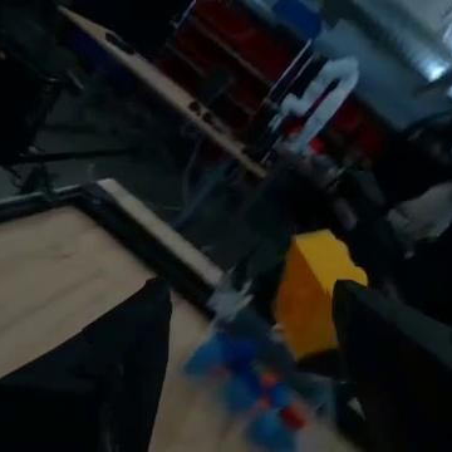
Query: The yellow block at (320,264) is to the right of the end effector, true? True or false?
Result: true
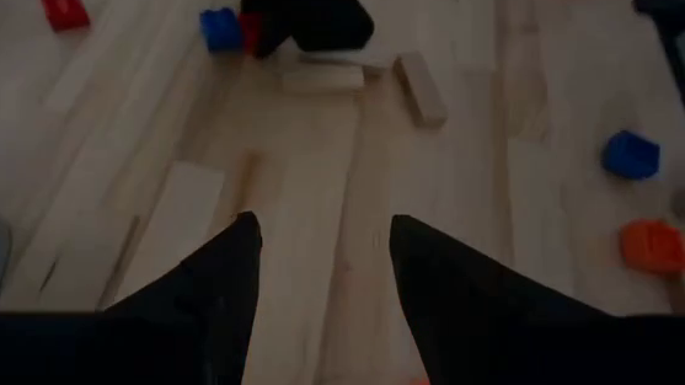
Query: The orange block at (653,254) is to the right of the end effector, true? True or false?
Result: true
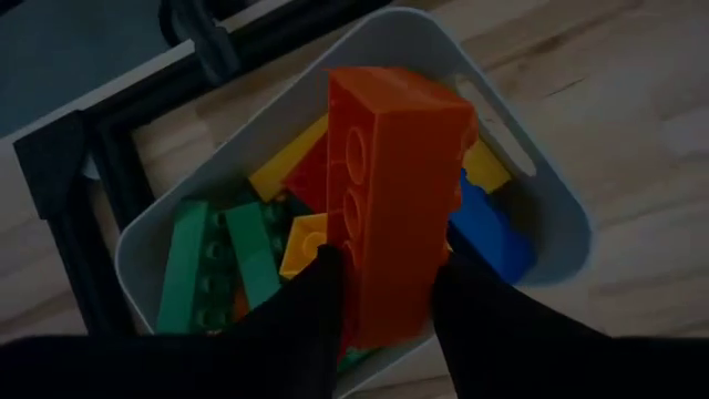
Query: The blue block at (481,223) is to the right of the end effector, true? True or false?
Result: true
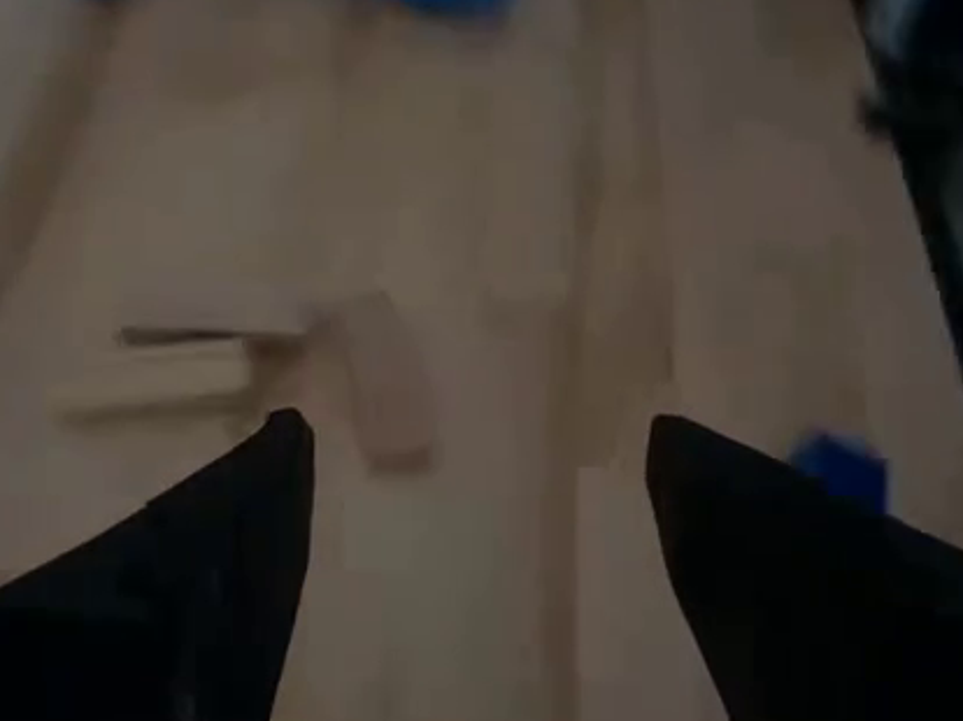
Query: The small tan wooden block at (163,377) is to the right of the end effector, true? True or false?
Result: false
